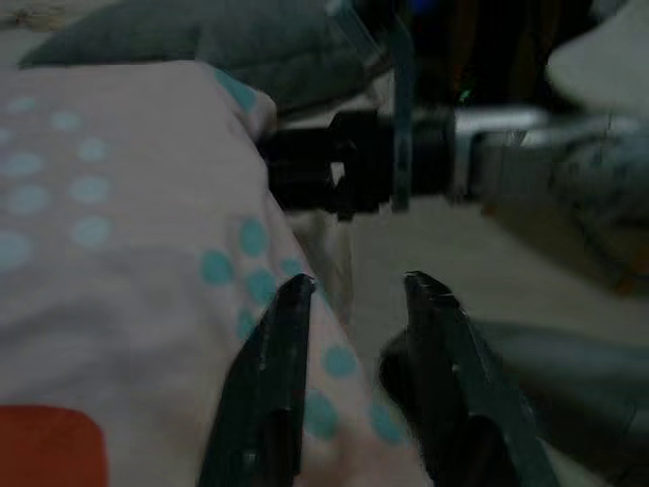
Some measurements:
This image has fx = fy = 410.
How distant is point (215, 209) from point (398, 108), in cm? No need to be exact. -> They're about 13 cm apart.
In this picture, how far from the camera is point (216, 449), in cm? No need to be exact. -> Looks like 6 cm.
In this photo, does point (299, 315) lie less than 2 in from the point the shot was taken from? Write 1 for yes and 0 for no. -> 0
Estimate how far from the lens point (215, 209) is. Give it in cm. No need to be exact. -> 17 cm, roughly.
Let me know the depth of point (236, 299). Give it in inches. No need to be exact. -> Close to 6 in.
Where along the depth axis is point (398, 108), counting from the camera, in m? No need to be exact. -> 0.24 m from the camera.
